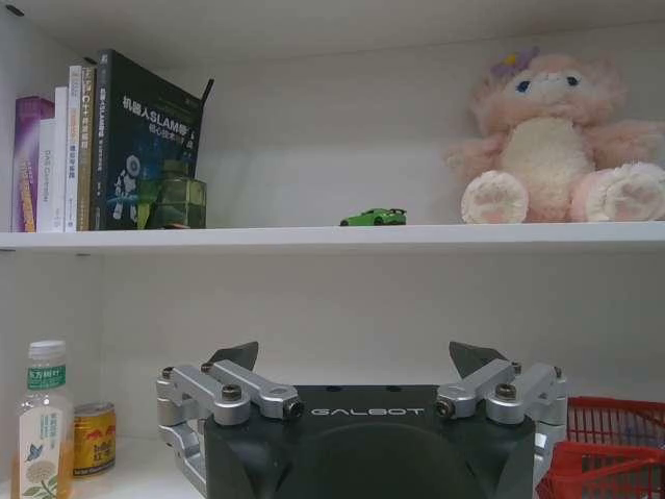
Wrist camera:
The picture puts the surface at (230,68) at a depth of 72.5 centimeters.
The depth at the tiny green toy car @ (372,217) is 45.7 centimeters.
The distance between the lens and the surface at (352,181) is 67.2 centimeters.
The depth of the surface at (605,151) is 49.5 centimeters.
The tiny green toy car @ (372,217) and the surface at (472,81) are 34.3 centimeters apart.
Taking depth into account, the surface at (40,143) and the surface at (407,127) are 54.4 centimeters apart.
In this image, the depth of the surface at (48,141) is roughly 57.8 centimeters.
